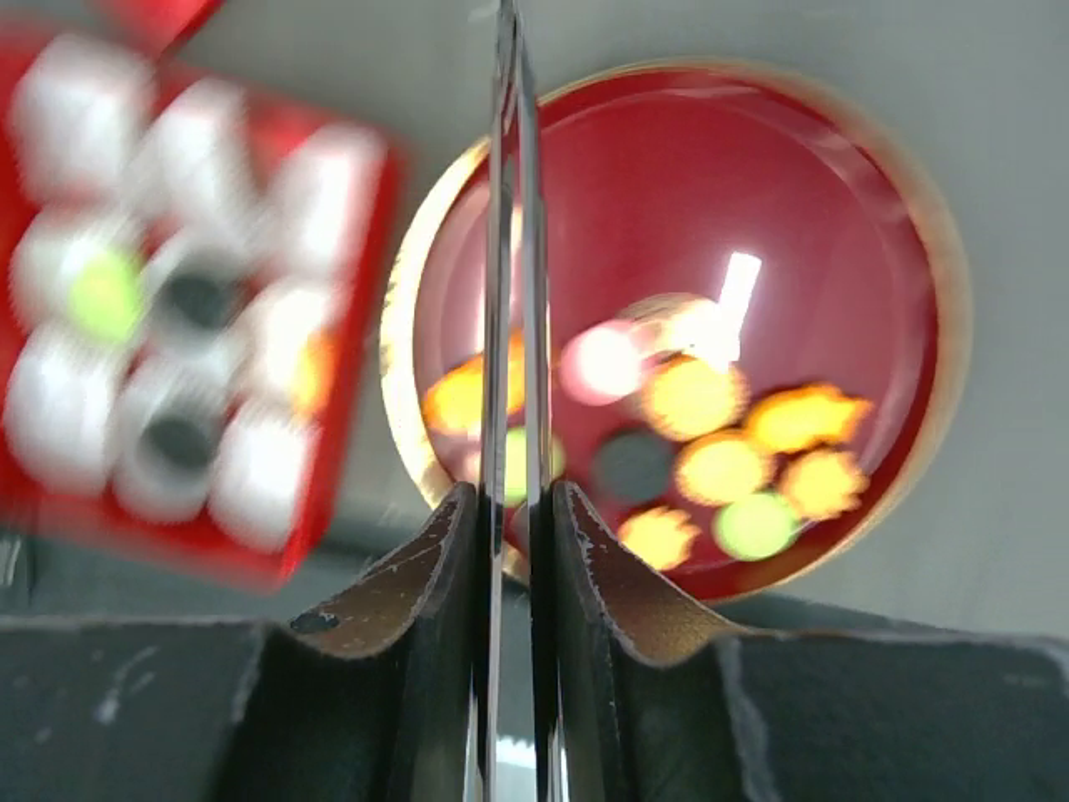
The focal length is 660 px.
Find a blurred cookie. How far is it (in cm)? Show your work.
Location: (694, 396)
Opposite edges: (646, 418), (739, 372)
Apparent size = sqrt((739 - 646)^2 + (418 - 372)^2) = 104 px
True size ≈ 5.9 cm
Distance from the camera = focal length * true size / apparent size = 660 * 5.9 / 104 = 37.4 cm
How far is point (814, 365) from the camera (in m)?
0.371
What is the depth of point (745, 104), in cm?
33.1
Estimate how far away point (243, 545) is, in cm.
39.8
